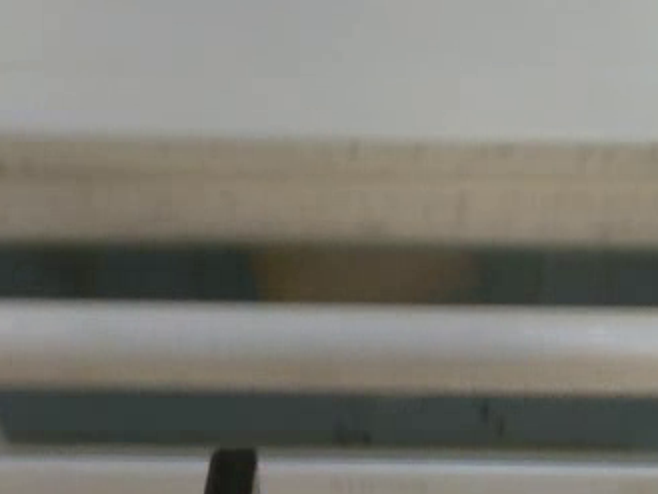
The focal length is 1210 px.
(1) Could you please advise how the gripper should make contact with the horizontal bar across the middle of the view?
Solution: Please approach it slowly and make gentle contact, as the view is too blurry to judge its surface well.
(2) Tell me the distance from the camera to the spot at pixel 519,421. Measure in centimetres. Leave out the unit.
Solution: 49.0
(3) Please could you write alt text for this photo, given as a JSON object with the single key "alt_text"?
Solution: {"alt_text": "A blurry close-up of horizontal bands running across the whole view, with darker gaps between them."}
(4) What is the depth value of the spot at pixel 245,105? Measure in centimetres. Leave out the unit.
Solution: 32.0
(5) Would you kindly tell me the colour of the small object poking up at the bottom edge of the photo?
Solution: Black
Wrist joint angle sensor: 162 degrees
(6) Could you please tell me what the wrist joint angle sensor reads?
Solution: The wrist joint angle sensor reads 162 degrees.
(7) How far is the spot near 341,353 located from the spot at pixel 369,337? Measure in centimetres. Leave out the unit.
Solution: 0.8
